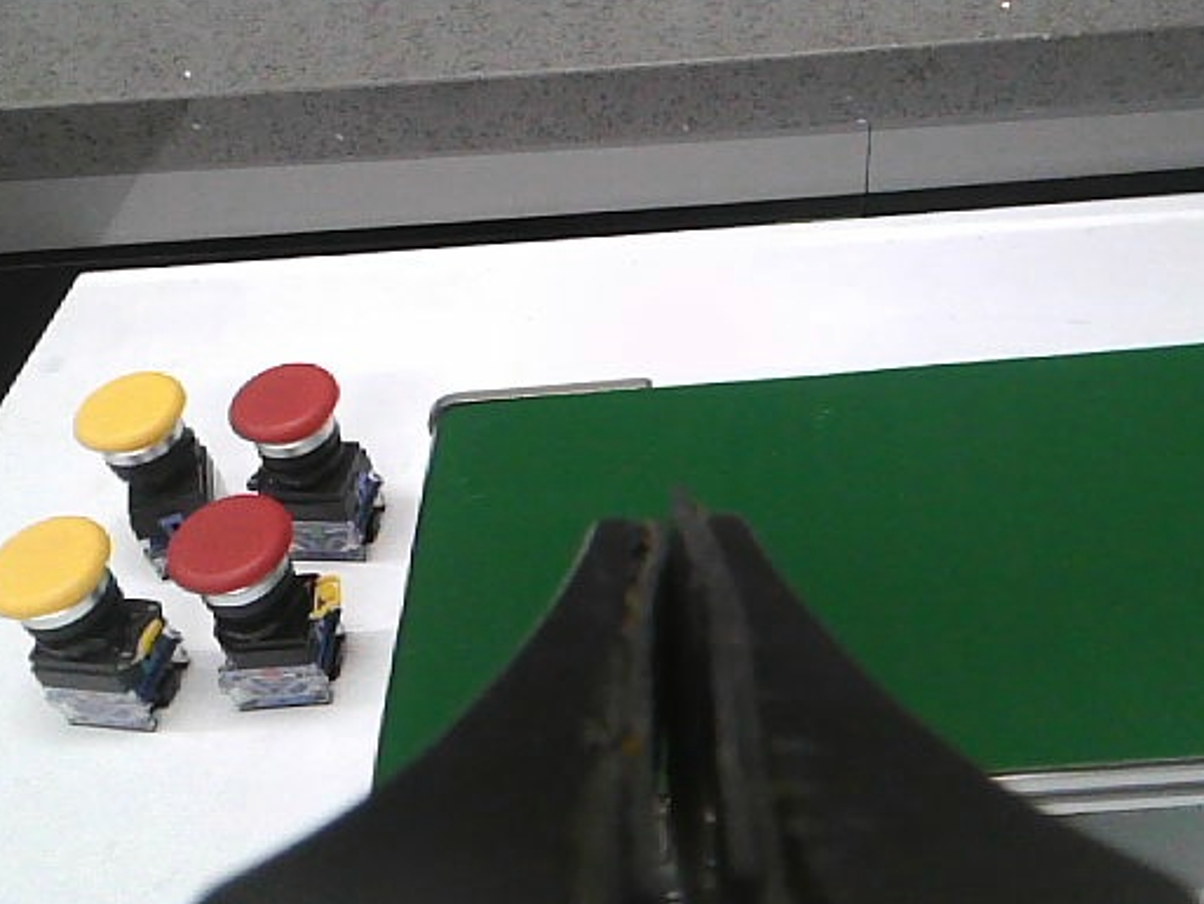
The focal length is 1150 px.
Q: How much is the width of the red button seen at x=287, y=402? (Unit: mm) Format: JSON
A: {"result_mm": 37}
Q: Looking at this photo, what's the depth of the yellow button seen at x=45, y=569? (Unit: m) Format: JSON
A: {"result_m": 0.356}
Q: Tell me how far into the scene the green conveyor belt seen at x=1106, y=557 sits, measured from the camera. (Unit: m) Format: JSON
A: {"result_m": 0.335}
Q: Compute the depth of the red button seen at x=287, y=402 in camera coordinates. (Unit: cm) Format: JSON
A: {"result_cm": 40.7}
